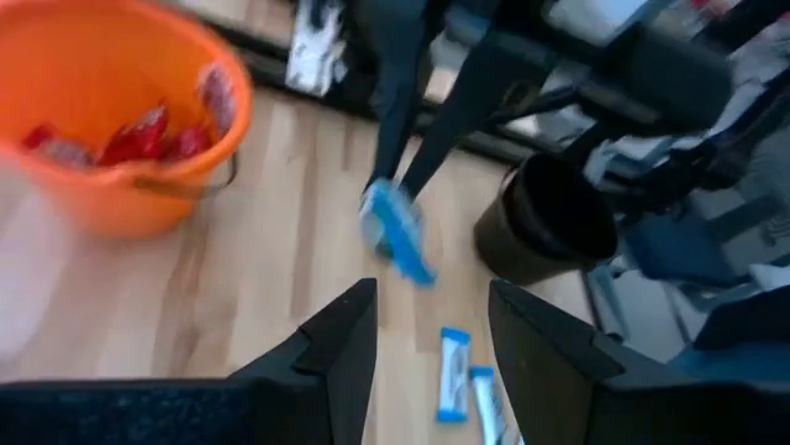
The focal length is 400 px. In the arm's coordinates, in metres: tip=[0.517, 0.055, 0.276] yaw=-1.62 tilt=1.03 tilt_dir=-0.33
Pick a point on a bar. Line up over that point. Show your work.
Bar: pixel (395, 229)
Going straight down, the gripper lands at: (270, 433)
Error right in the image: about -0.011 m, ignoring height (the point only appears right of the landing spot because of the viewpoint)
Error up in the image: about 0.020 m
Image right, in the arm's axes = (cos(yaw), sin(yaw)) = (cos(-1.62), sin(-1.62)) = (-0.049, -0.999)
Image up, in the arm's axes = (-sin(yaw), cos(yaw)) = (0.999, -0.049)
Move = error right * image right + error up * image up = -0.011 * (-0.049, -0.999) + 0.020 * (0.999, -0.049) = (0.021, 0.010) m
Goal = tip + move = (0.517, 0.055) + (0.021, 0.010) = (0.538, 0.065) m
Distance to move = sqrt(0.021^2 + 0.010^2) = 0.023 m
Lined up before the move (within 0.02 m)? 0.023 >= 0.02, so no
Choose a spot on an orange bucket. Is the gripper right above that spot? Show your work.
Orange bucket: pixel (111, 111)
Going straight down, the gripper lands at: (270, 433)
Error right in the image: about -0.189 m
Error up in the image: about 0.233 m
Image right, in the arm's axes = (cos(yaw), sin(yaw)) = (cos(-1.62), sin(-1.62)) = (-0.049, -0.999)
Image up, in the arm's axes = (-sin(yaw), cos(yaw)) = (0.999, -0.049)
Move = error right * image right + error up * image up = -0.189 * (-0.049, -0.999) + 0.233 * (0.999, -0.049) = (0.242, 0.177) m
Goal = tip + move = (0.517, 0.055) + (0.242, 0.177) = (0.759, 0.232) m
Distance to move = sqrt(0.242^2 + 0.177^2) = 0.300 m
Lined up (within 0.02 m)? 0.300 >= 0.02, so no
